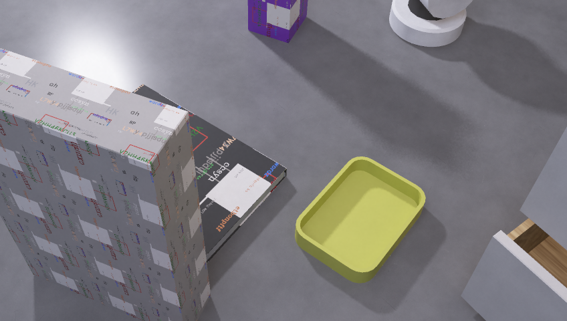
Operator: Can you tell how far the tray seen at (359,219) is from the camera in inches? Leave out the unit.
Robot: 30.8
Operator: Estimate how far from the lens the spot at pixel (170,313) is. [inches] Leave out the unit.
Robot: 25.3
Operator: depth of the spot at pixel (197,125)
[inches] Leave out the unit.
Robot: 33.3
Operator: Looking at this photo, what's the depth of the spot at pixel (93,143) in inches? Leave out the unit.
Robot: 18.0
